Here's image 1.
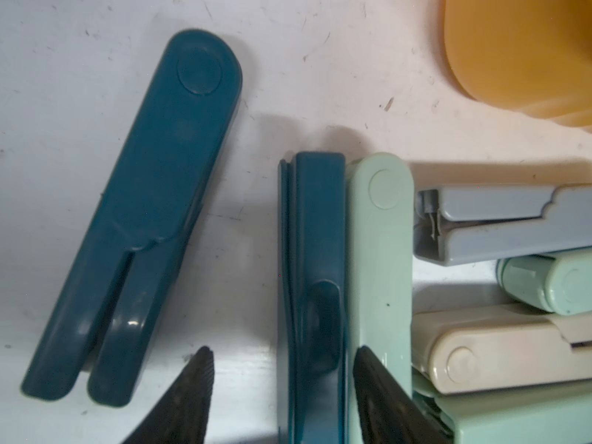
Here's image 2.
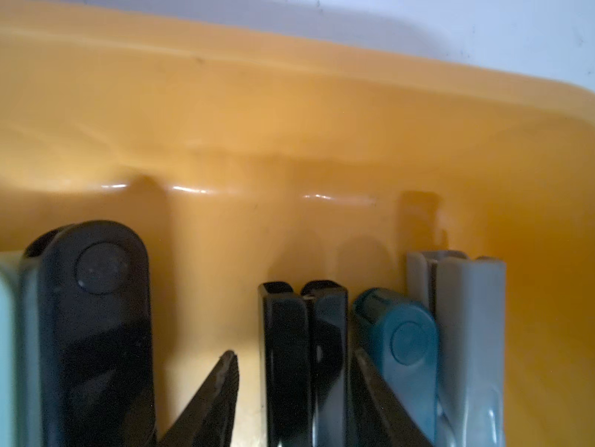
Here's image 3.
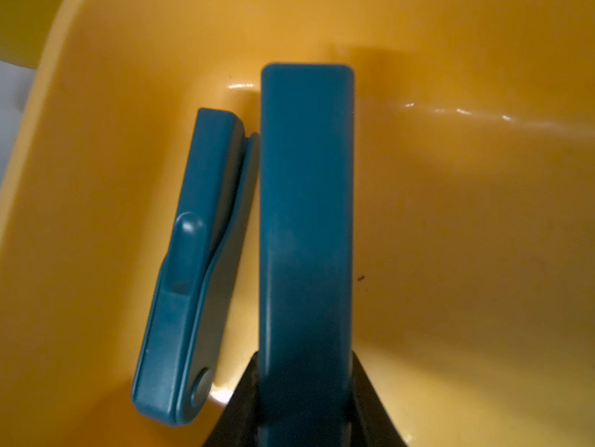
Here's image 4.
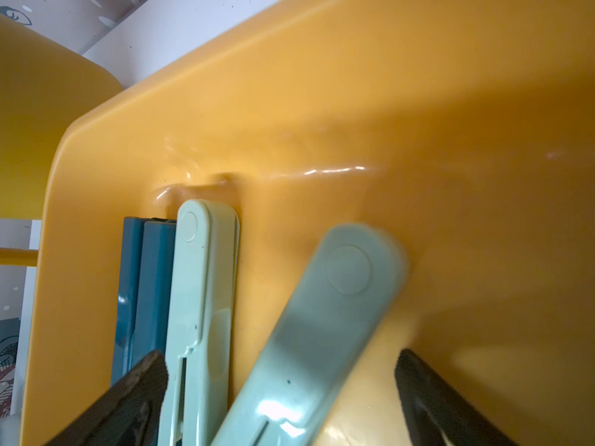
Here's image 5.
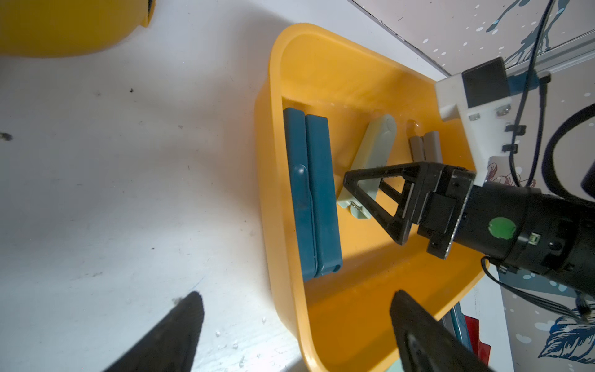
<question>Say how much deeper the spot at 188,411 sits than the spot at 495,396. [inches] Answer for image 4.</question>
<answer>1.7</answer>
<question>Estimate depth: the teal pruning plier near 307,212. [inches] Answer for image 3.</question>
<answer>2.7</answer>
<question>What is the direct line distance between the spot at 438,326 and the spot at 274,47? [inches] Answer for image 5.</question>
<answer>6.3</answer>
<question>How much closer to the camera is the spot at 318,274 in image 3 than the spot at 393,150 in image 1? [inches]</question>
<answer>2.8</answer>
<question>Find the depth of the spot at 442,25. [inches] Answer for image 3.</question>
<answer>3.8</answer>
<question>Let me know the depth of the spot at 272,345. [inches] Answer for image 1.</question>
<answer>5.1</answer>
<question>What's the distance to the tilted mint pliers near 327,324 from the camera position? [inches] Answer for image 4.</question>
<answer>3.7</answer>
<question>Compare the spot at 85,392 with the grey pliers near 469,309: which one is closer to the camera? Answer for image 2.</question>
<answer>spot at 85,392</answer>
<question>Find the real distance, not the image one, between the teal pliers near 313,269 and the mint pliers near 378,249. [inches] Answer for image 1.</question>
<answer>1.3</answer>
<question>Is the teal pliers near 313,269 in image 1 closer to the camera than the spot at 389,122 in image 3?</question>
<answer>Yep</answer>
